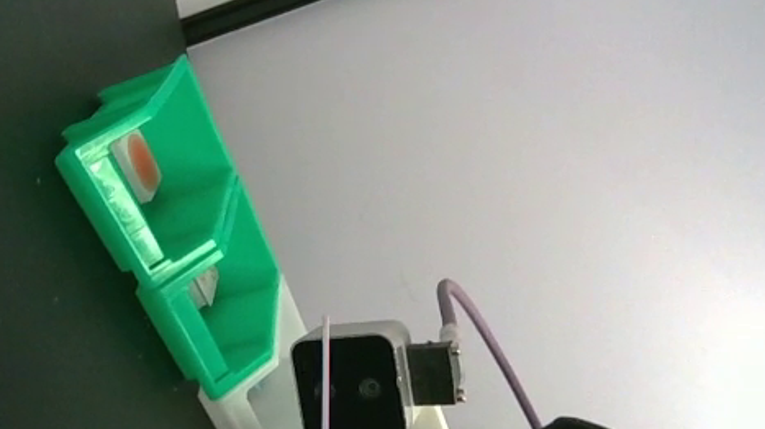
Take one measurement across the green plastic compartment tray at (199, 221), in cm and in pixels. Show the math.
Actual size ≈ 27.2 cm
Edges: (111, 87), (241, 381)
Size in the image = √((241 − 111)² + (381 − 87)²) = 321 px
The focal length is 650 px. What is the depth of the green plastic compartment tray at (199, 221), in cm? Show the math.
Depth = focal length × actual size ÷ size in the image = 650 × 27.2 ÷ 321 = 55.1 cm
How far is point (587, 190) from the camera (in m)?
0.785
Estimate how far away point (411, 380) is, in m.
0.238
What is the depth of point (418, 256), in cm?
81.8
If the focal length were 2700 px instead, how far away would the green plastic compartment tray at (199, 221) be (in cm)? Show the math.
Depth = focal length × actual size ÷ size in the image = 2700 × 27.2 ÷ 321 = 228.8 cm
